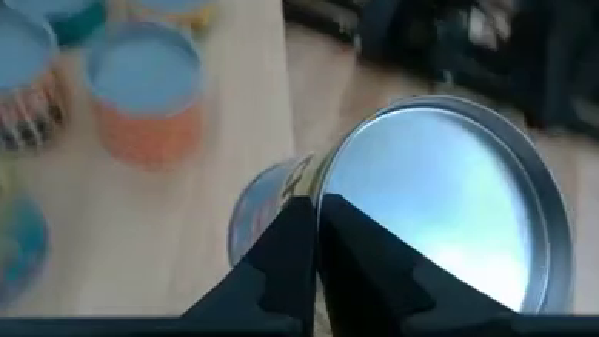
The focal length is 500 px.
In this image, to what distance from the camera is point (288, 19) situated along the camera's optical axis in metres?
0.57

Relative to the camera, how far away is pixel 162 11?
314mm

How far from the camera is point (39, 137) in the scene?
0.901 ft

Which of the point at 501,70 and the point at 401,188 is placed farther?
the point at 501,70

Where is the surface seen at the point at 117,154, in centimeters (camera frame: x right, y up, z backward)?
(-10.7, 0.8, -28.6)

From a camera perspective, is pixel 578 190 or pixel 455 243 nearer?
pixel 455 243

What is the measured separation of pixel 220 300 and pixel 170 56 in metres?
0.23

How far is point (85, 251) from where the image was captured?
259mm

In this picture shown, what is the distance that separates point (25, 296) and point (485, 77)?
48.8 centimetres

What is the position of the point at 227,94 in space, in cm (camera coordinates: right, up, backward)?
(-4.9, 4.9, -32.7)

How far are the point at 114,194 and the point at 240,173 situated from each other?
2.89 inches

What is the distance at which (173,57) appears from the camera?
27.4cm

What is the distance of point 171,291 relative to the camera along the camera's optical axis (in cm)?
25.9

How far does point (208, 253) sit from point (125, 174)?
0.222 feet

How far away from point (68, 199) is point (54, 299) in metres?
0.05

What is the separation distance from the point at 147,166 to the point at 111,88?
2.12 inches

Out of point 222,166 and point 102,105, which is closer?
point 102,105

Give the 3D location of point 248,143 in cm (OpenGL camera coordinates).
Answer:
(-3.2, 1.6, -31.2)

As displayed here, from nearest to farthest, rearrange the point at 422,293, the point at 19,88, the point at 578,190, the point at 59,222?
the point at 422,293, the point at 19,88, the point at 59,222, the point at 578,190

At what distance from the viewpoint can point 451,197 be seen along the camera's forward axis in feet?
0.46

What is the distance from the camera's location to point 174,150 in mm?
286

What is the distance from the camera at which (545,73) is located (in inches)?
11.81

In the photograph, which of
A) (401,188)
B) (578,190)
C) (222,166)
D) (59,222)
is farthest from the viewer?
(578,190)
